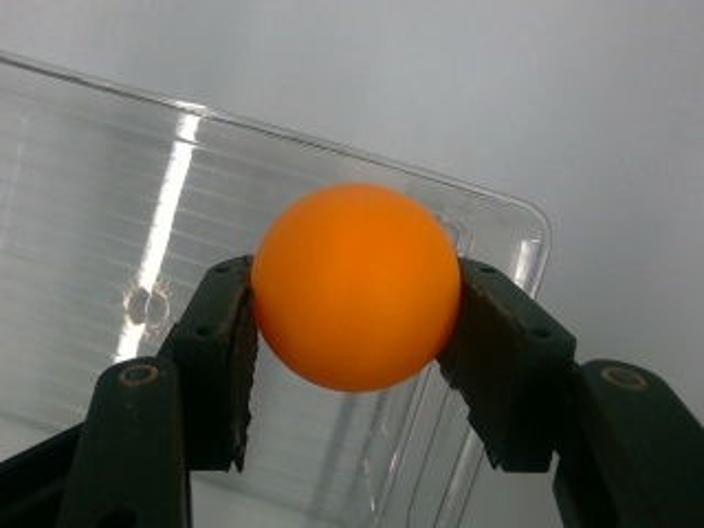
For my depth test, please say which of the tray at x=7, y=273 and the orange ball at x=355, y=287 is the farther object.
The tray is further away.

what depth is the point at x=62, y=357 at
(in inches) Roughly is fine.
Estimated at 8 in.

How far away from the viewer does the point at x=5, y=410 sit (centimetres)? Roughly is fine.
Its depth is about 22 cm.

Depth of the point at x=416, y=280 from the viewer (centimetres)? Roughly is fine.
Around 7 cm.

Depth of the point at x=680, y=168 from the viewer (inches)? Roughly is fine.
8 in, roughly.

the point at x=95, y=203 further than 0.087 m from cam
Yep.

